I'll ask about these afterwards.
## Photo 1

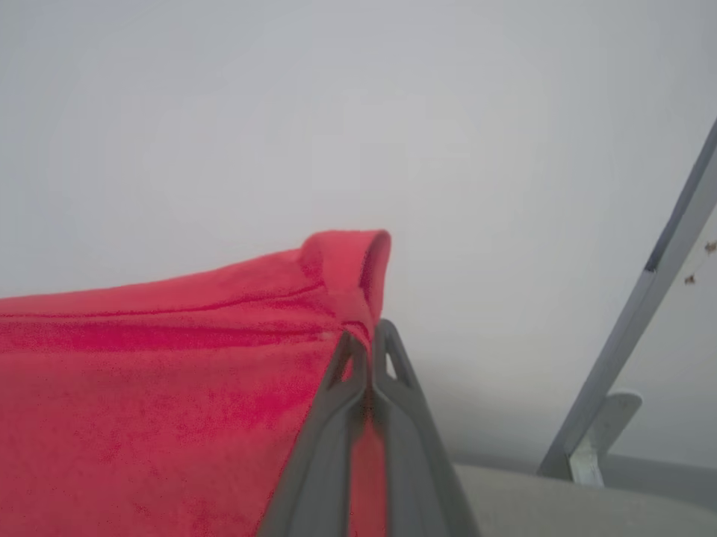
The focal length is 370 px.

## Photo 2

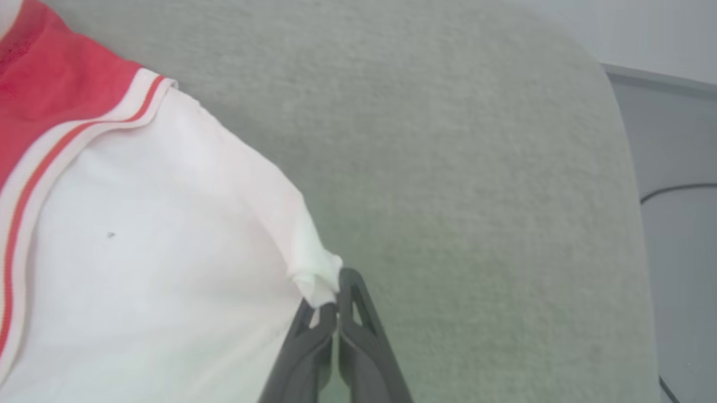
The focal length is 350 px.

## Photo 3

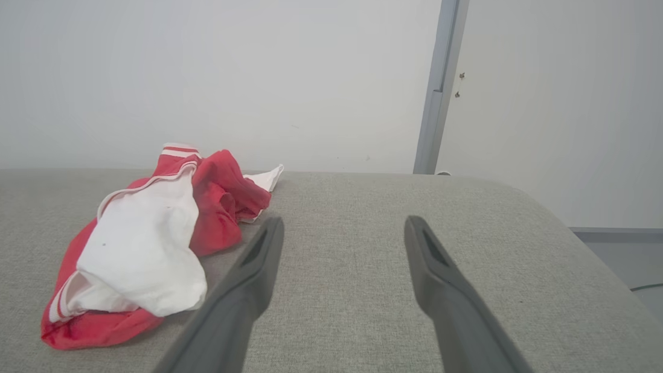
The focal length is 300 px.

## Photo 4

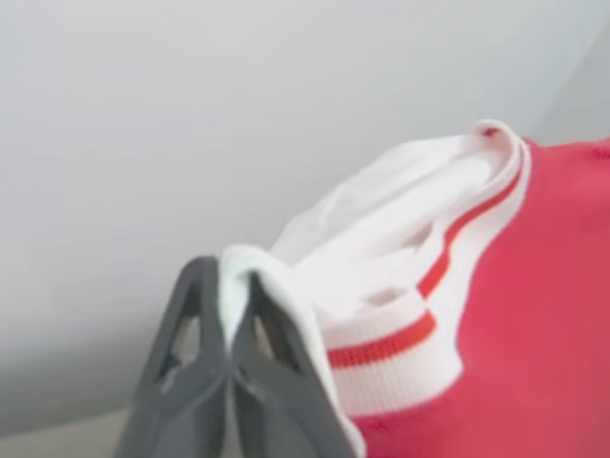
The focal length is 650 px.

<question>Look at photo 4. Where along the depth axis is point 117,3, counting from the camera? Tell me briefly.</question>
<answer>The camera is separated from point 117,3 by 304 millimeters.</answer>
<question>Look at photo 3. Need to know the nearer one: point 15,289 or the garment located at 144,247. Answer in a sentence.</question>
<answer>Of the garment located at 144,247 and point 15,289, the one nearer the lens is the garment located at 144,247.</answer>
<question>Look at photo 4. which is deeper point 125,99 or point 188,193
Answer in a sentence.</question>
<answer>Depth comparison of point 125,99 and point 188,193: the farther is point 188,193.</answer>
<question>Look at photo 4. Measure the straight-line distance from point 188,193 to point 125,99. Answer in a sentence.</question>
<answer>In the real scene, point 188,193 and point 125,99 are separated by 88 millimeters, point to point.</answer>
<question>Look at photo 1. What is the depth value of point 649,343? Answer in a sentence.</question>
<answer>From where the picture was taken, point 649,343 is about 400 millimeters away.</answer>
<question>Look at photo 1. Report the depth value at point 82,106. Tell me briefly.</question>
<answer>The z-distance from the camera to point 82,106 is 310 millimeters.</answer>
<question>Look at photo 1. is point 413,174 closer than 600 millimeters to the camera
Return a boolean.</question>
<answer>True</answer>
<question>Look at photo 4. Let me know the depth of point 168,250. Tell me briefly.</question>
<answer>Looking through the camera, point 168,250 is about 434 millimeters away.</answer>
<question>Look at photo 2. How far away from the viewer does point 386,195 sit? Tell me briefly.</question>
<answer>The camera depth at point 386,195 is 201 millimeters.</answer>
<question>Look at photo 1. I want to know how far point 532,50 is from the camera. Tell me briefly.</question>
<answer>Point 532,50 appears at a camera distance of 232 millimeters.</answer>
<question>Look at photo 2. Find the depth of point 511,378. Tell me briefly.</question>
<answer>The photo places point 511,378 at a depth of 177 millimeters.</answer>
